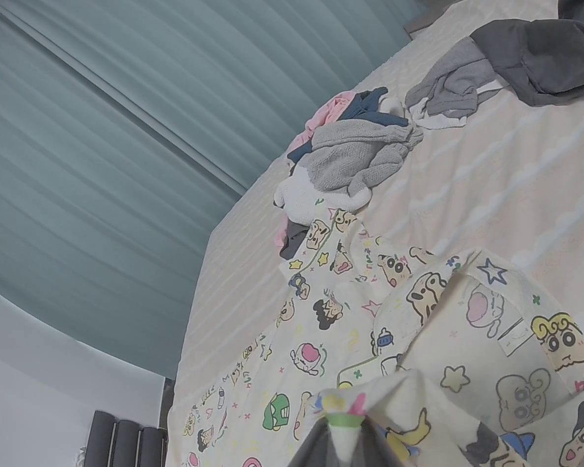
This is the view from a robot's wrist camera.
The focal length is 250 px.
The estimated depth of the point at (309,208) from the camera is 0.416 meters.
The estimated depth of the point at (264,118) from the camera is 1.305 meters.
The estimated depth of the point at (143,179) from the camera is 1.319 meters.
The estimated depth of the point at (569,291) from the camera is 0.118 meters.
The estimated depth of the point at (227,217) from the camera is 1.288 meters.
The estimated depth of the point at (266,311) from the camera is 0.443 meters.
